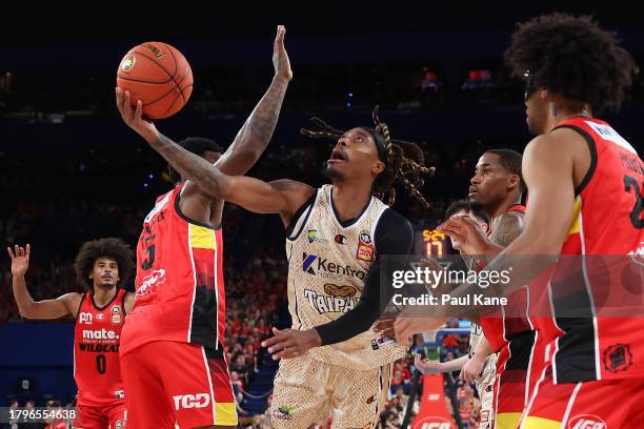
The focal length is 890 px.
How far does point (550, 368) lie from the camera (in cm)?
292

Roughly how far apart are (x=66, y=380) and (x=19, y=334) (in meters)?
1.31

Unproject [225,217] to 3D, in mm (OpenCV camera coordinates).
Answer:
(-2532, 69, 23531)

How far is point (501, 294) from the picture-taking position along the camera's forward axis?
10.9 ft

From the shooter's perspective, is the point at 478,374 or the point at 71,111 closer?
the point at 478,374

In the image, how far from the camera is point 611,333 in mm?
2859

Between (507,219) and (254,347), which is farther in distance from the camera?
(254,347)

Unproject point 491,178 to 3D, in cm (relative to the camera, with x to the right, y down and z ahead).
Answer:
(100, -21, 524)

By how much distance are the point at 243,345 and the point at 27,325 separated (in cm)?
461

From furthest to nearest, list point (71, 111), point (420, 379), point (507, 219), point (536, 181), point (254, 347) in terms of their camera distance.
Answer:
point (71, 111) → point (254, 347) → point (420, 379) → point (507, 219) → point (536, 181)

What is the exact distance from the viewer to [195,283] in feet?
15.5

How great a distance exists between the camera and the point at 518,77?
338cm

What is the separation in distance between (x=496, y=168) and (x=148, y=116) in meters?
2.03

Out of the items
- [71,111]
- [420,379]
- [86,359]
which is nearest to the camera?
[86,359]

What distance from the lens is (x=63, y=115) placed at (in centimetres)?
2325

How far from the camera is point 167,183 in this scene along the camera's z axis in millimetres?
23719

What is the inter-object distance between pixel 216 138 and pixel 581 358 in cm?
1948

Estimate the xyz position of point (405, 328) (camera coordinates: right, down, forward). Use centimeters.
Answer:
(29, 39, 308)

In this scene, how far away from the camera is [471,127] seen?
850 inches

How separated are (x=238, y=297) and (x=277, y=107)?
14919 millimetres

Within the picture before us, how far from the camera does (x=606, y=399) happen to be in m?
2.79

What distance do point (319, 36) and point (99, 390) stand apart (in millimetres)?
15001

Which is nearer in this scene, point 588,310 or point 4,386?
point 588,310
